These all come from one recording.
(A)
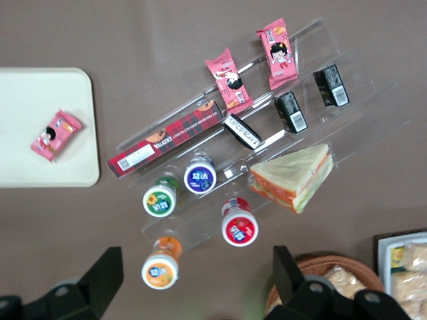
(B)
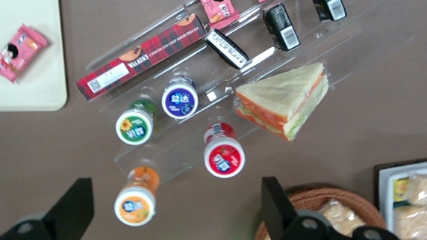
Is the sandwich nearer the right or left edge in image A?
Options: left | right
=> right
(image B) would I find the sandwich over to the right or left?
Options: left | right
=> right
